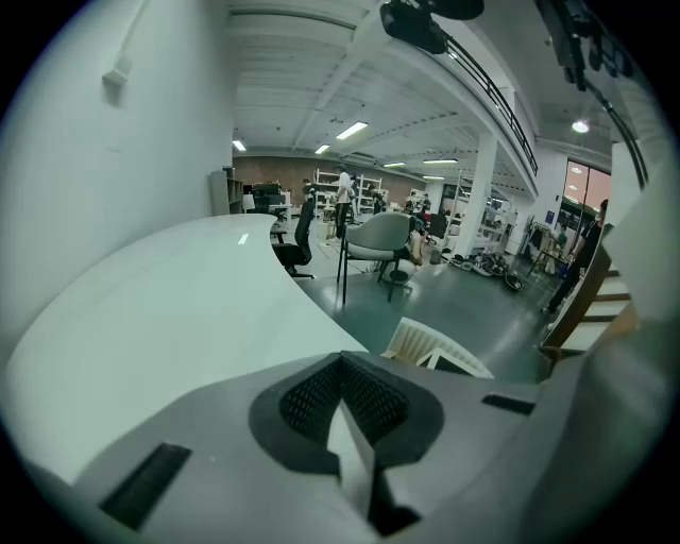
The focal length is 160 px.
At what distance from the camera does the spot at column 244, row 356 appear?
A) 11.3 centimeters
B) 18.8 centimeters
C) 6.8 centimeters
A) 11.3 centimeters
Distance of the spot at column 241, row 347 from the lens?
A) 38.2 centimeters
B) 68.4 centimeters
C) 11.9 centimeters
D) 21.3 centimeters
C) 11.9 centimeters
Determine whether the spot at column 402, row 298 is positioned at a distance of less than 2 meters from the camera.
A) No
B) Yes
B) Yes
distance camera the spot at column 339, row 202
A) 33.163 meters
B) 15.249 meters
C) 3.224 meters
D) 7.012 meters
C) 3.224 meters
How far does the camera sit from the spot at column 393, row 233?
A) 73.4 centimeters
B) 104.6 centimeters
B) 104.6 centimeters
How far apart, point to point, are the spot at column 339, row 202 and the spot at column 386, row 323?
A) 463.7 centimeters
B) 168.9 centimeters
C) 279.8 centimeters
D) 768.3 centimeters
C) 279.8 centimeters
